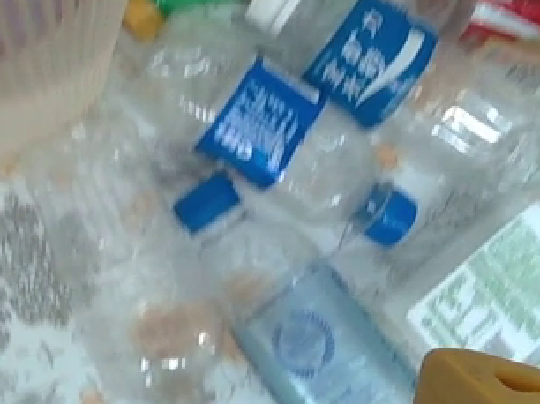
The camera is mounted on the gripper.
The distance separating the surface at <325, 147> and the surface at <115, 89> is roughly 11.8 cm.
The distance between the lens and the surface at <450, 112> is 36.0 cm.
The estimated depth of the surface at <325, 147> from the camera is 34.6 cm.
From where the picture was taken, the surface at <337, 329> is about 33.2 cm away.
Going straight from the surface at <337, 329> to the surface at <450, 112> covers 12.1 cm.
